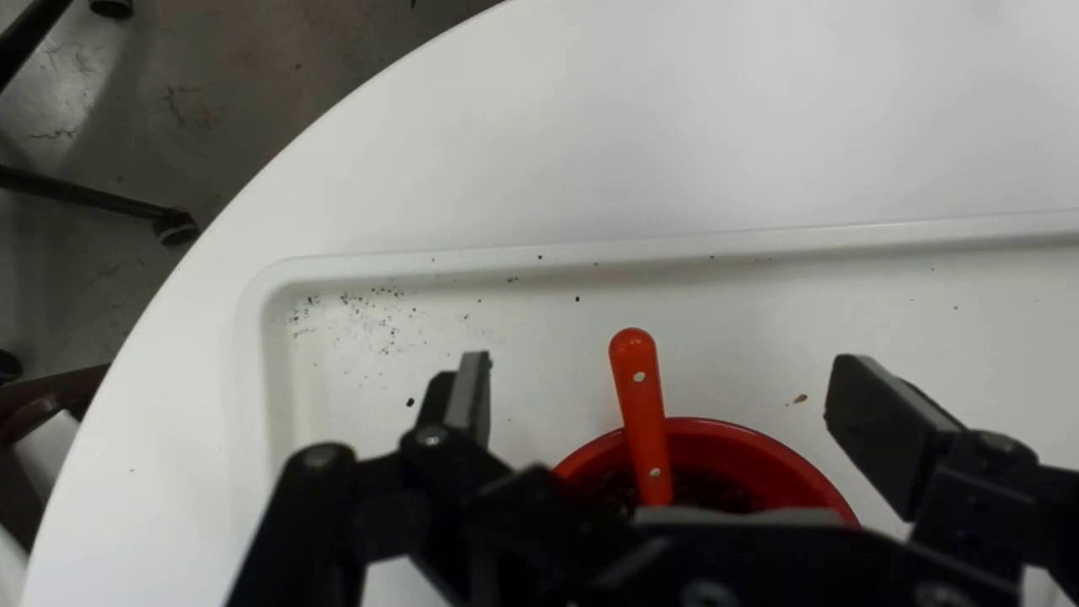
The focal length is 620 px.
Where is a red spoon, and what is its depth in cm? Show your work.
Position in the image: (635, 363)
Endpoints: (623, 419), (664, 414)
Apparent size = √((664 - 623)² + (419 - 414)²) = 41 px
Actual size ≈ 1.6 cm
Depth = focal length × actual size / apparent size = 620 × 1.6 / 41 = 24.2 cm
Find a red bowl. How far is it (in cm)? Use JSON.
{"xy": [717, 445], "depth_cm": 26.5}
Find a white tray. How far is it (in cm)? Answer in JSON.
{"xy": [754, 302], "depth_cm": 31.6}
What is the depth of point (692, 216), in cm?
32.1
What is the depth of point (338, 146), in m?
0.319
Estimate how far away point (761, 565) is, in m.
0.088
